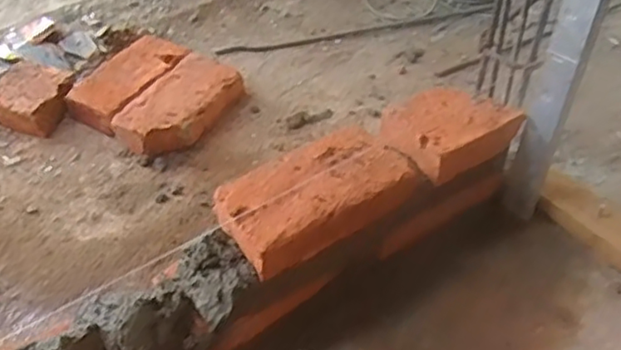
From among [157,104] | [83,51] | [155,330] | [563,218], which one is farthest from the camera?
[83,51]

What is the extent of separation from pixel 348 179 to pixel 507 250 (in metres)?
0.26

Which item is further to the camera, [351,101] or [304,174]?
[351,101]

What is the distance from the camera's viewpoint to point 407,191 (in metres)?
0.66

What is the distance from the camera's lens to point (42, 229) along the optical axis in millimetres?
810

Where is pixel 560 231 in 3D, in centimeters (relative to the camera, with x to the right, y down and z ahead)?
(31.3, 7.1, 78.9)

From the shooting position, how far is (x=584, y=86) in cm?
97.4

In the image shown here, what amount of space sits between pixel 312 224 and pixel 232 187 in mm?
98

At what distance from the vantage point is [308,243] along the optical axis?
24.00 inches

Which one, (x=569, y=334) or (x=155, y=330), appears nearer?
(x=155, y=330)

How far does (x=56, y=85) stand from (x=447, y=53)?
0.62m

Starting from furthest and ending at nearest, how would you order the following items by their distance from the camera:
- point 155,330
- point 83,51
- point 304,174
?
1. point 83,51
2. point 304,174
3. point 155,330

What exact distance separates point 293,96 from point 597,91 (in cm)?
47.4

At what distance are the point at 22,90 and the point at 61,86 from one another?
0.06m

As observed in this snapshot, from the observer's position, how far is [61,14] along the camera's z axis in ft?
3.56

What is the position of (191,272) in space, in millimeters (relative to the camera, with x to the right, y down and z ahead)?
(-120, 98, 627)

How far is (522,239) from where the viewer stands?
792 millimetres

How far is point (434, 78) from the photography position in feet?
3.32

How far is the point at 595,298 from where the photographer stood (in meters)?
0.73

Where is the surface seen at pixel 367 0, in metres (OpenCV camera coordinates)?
(0.105, -0.324, 1.163)

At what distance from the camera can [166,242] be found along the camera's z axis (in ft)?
2.58

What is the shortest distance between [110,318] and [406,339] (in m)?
0.32

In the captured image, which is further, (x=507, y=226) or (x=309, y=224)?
(x=507, y=226)
